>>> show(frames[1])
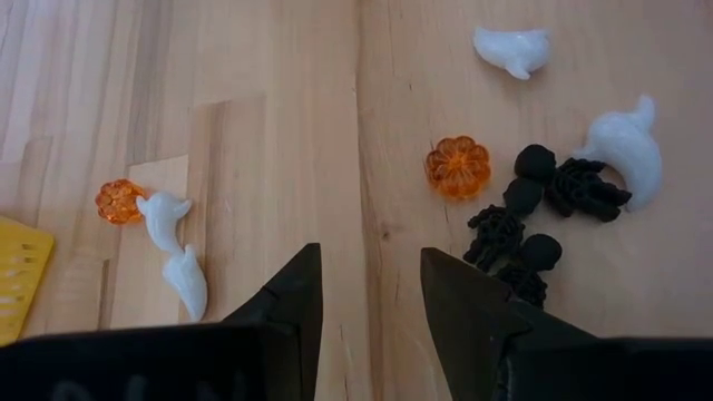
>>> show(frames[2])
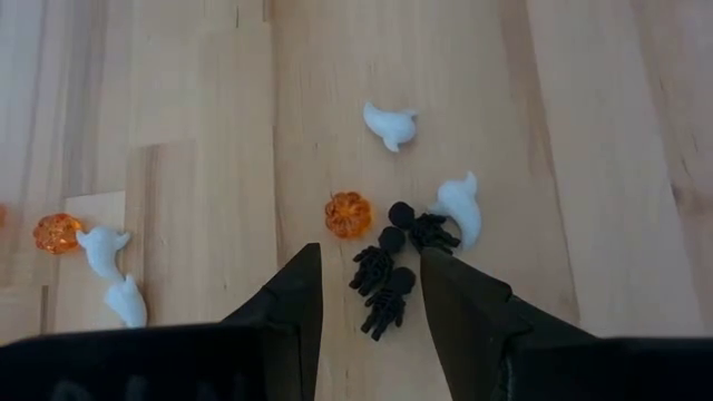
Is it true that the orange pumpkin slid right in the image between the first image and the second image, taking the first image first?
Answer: No
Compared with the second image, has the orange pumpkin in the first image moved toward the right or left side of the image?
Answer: Right
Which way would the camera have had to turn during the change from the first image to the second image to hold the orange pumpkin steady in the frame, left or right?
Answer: Left
